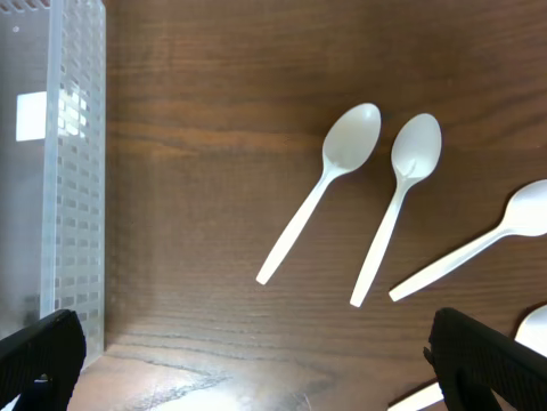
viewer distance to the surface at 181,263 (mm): 302
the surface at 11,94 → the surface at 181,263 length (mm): 223
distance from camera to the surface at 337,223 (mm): 304
